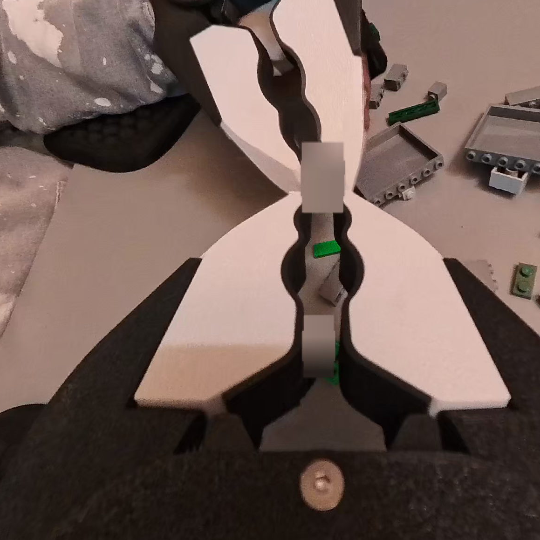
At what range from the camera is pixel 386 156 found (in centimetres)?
22.2

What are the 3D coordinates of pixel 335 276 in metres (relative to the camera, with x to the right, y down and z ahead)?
(0.037, 0.002, 0.200)

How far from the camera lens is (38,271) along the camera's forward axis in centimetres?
31.7

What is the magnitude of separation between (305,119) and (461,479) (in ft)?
0.832

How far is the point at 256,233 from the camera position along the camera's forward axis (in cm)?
10.6

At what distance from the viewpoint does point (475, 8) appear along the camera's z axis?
23.9 centimetres

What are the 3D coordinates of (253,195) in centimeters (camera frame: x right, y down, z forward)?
(-0.9, -5.3, 25.7)

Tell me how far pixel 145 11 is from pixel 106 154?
0.381 ft

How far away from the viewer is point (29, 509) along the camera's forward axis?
60 millimetres

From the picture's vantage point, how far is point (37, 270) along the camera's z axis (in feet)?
1.044

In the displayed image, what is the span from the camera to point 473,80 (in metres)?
0.217

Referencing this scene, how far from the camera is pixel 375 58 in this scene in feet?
0.700

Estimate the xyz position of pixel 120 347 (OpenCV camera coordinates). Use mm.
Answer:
(-28, 14, 80)

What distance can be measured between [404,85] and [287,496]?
0.263 m

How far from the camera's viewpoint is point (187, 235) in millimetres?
267
